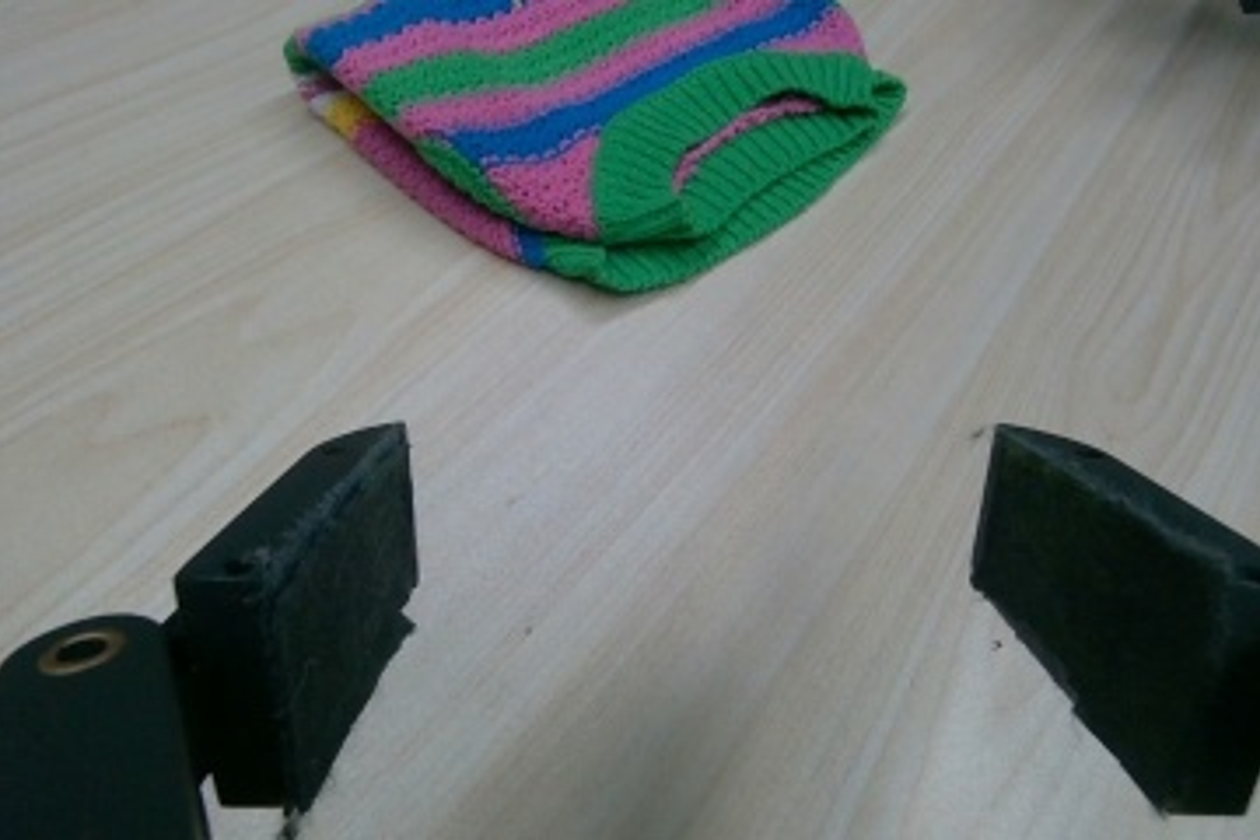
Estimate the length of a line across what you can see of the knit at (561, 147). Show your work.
Physical span ≈ 15.7 cm
Opposite edges: (355, 147), (866, 147)
Span in the image = 866 − 355 = 511 px
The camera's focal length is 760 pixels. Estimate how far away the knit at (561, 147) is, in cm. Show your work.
Depth = focal length × physical span ÷ span in the image = 760 × 15.7 ÷ 511 = 23.4 cm
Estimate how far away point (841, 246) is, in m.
0.219
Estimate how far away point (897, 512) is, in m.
0.170
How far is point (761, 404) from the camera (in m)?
0.184
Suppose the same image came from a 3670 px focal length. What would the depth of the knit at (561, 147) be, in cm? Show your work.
Depth = focal length × physical span ÷ span in the image = 3670 × 15.7 ÷ 511 = 112.8 cm
